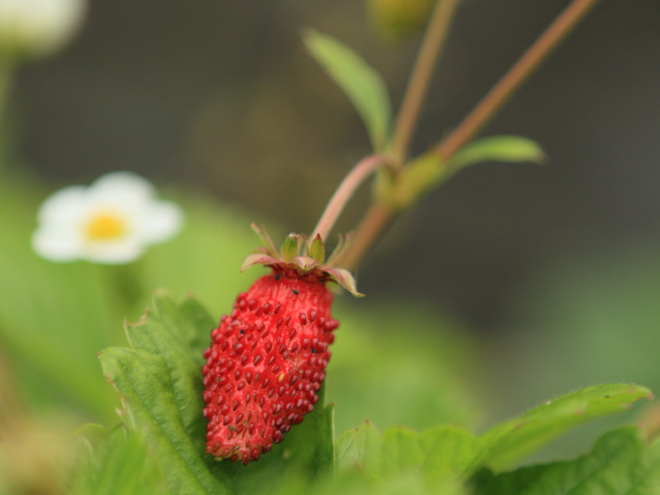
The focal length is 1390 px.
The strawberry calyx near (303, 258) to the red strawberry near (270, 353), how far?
0.4 inches
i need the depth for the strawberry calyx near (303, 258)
4.7 inches
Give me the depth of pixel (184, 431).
4.4 inches
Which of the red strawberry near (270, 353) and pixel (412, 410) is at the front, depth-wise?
The red strawberry near (270, 353)
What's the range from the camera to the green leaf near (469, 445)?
4.3 inches
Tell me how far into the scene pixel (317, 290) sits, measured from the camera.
4.7 inches
